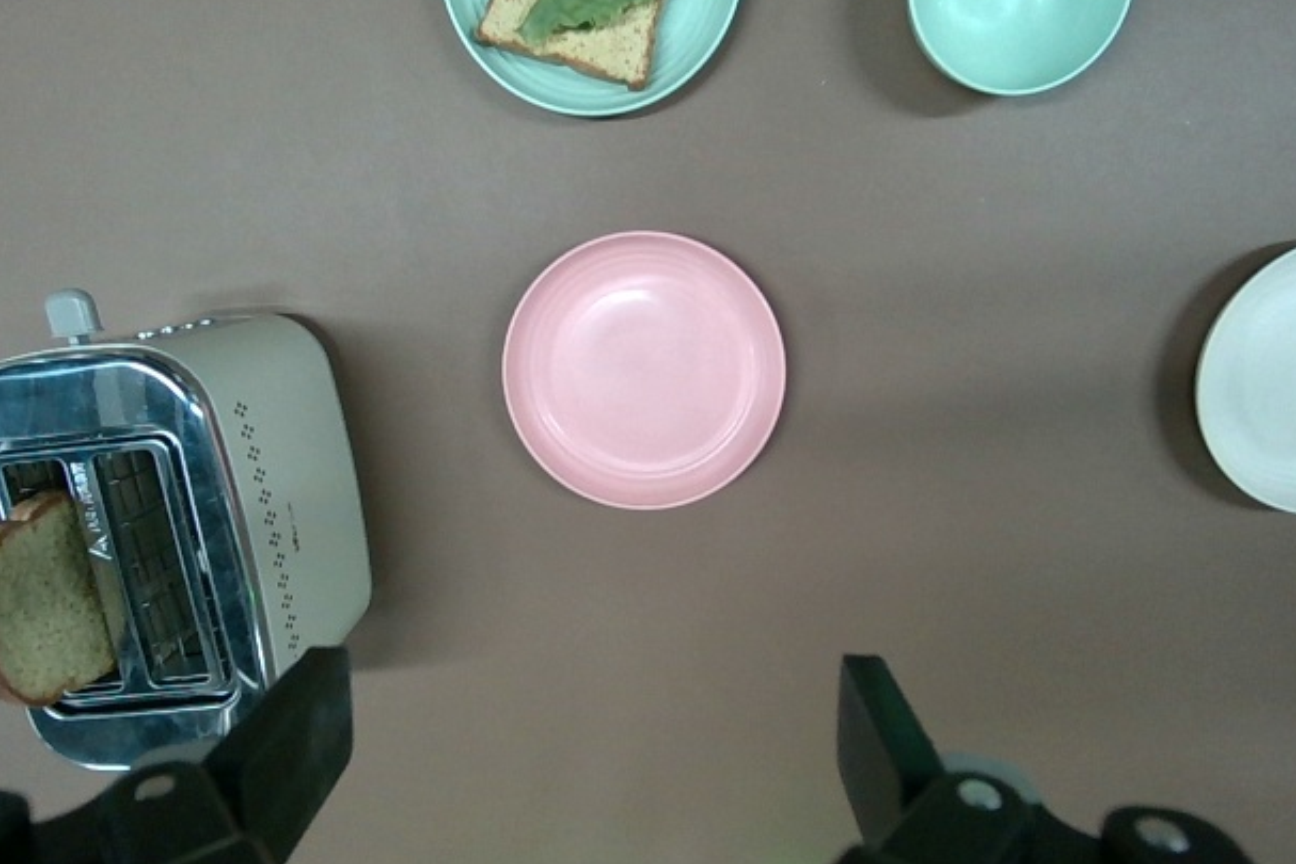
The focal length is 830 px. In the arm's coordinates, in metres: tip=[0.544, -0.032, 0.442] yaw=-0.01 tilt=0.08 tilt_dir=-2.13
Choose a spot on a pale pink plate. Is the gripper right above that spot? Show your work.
Pale pink plate: at (643, 372)
Where the gripper would land: (660, 377)
Offset right in the picture ≈ -0.012 m
Offset up in the picture ≈ 0.005 m
Picture right, in the arm's axes = (cos(yaw), sin(yaw)) = (cos(-0.01), sin(-0.01)) = (1.000, -0.010)
Picture up, in the arm's axes = (-sin(yaw), cos(yaw)) = (0.010, 1.000)
Move = offset right × picture right + offset up × picture up = -0.012 × (1.000, -0.010) + 0.005 × (0.010, 1.000) = (-0.012, 0.005) m
Target = tip + move = (0.544, -0.032) + (-0.012, 0.005) = (0.532, -0.027) m
Distance to move = √((-0.012)² + 0.005²) = 0.013 m
Lined up (within 0.02 m)? 0.013 < 0.02, so yes
